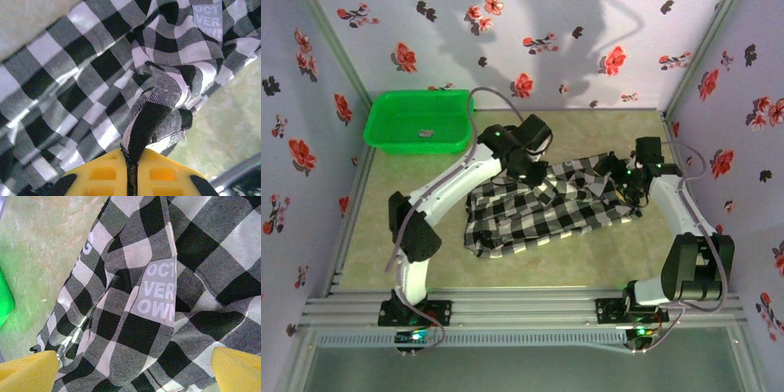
> Where along the depth axis is the shirt at pixel column 135, row 334, counting from the camera?
Roughly 164 mm from the viewpoint.
> How far is the surface at column 70, row 226 from where the picture was taken?
It's about 289 mm away.
> Quick one: the surface at column 61, row 252 or the surface at column 126, row 260, which is farther out from the camera?
The surface at column 61, row 252 is the farther one.
> Work out how far the surface at column 118, row 263 is from the camera's viewpoint.
The surface at column 118, row 263 sits about 219 mm away.
> For this image, determine the depth of the surface at column 125, row 207.
204 mm, roughly.
> Can you see whether the surface at column 111, row 365 or the surface at column 98, row 297 is farther from the camera?
The surface at column 98, row 297 is further.
> Checking: how far is the shirt at pixel column 135, row 334 from the surface at column 118, row 263?
approx 102 mm
> Roughly how far is the surface at column 61, row 252 from the surface at column 111, row 365 in the actual scene?
roughly 249 mm
